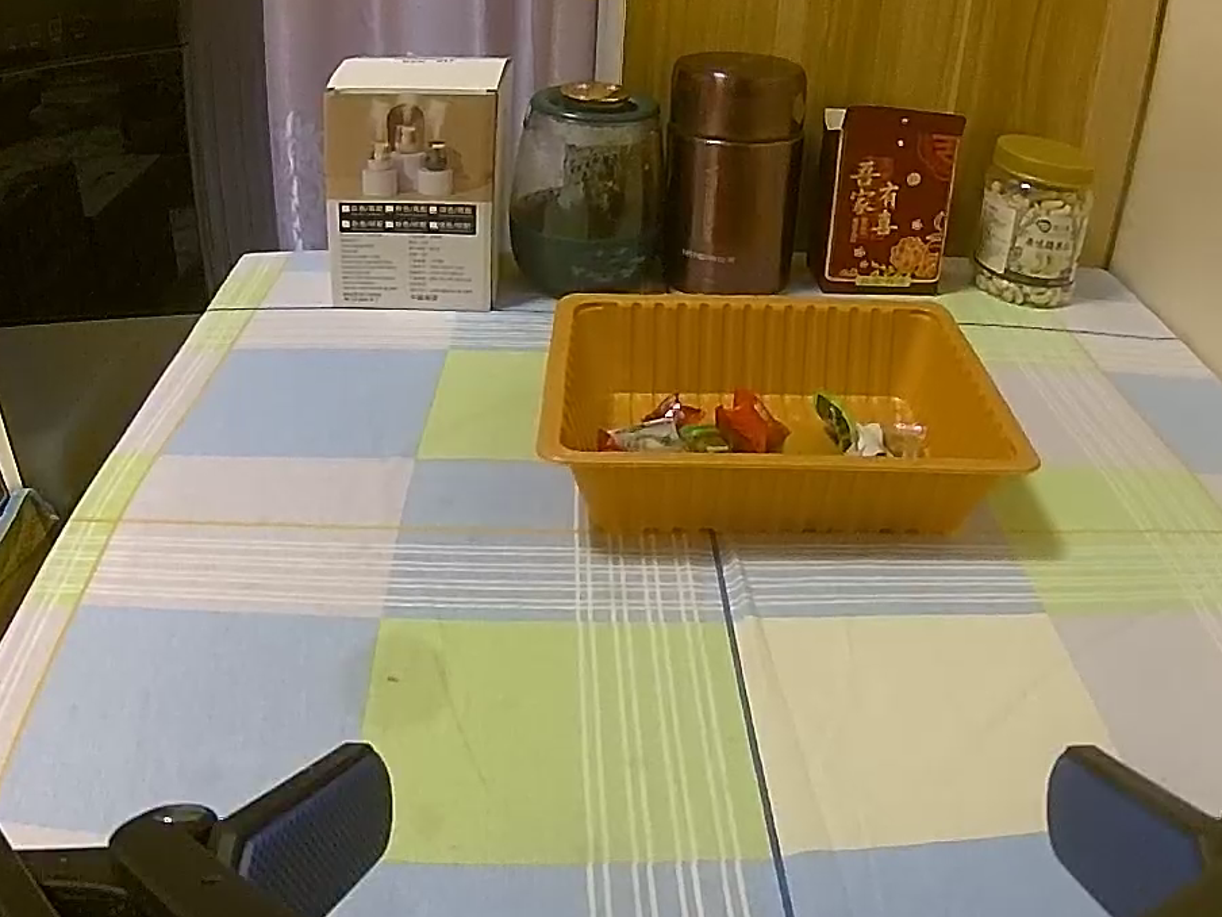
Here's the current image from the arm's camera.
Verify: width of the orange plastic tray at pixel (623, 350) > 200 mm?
yes
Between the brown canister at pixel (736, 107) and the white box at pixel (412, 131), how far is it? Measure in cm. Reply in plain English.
The vector from the white box at pixel (412, 131) to the brown canister at pixel (736, 107) has a length of 24.8 cm.
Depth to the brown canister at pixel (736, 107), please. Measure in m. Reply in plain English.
The brown canister at pixel (736, 107) is at a depth of 0.746 m.
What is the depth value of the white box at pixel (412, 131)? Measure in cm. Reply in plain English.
The camera sees the white box at pixel (412, 131) at a depth of 68.7 cm.
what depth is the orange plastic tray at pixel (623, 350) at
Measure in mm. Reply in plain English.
Along the camera's viewing axis, the orange plastic tray at pixel (623, 350) is 683 mm out.
